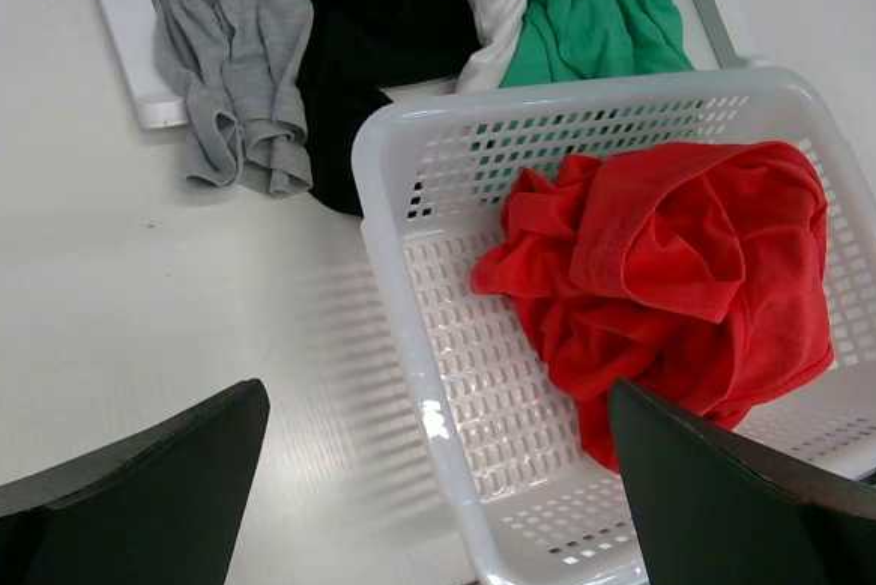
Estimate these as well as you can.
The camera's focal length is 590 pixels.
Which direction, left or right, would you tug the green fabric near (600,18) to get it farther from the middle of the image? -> right
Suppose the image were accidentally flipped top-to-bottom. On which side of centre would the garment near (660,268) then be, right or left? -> right
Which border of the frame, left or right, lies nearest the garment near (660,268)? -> right
